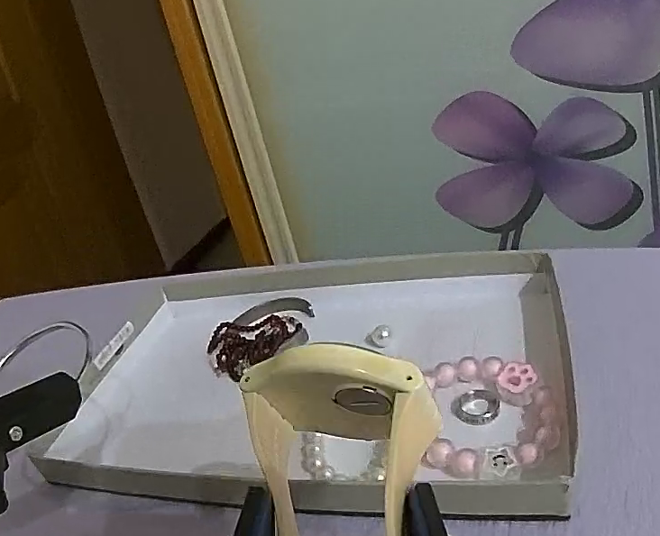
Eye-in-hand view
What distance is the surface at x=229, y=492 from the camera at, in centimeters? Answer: Roughly 23.9 cm.
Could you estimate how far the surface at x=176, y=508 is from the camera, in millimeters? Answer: The depth is 255 mm.
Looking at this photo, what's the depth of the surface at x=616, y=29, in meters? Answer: Roughly 0.575 m from the viewpoint.
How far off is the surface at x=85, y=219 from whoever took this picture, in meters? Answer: Estimated at 1.724 m.
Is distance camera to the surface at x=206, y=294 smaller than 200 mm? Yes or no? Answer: no
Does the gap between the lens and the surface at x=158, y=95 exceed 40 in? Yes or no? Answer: yes
